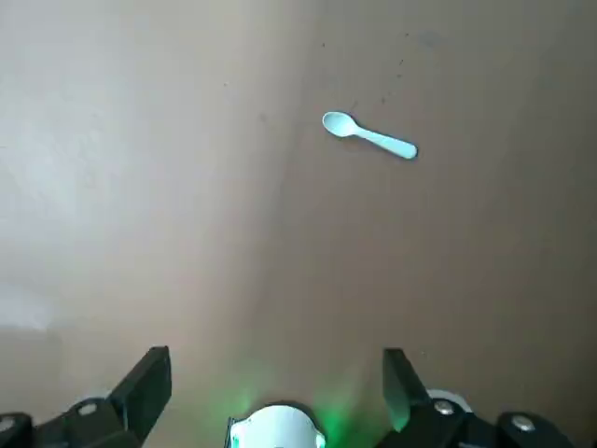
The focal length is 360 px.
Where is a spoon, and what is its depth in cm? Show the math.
Position in the image: (368, 136)
Edge pixels: (322, 118), (417, 150)
Span in pixels = sqrt((417 - 322)^2 + (150 - 118)^2) = 100 px
Physical span ≈ 16.0 cm
Distance = focal length * physical span / span in pixels = 360 * 16.0 / 100 = 57.6 cm
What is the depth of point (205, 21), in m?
0.51
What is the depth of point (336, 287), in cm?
62.8
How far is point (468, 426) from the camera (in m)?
0.09
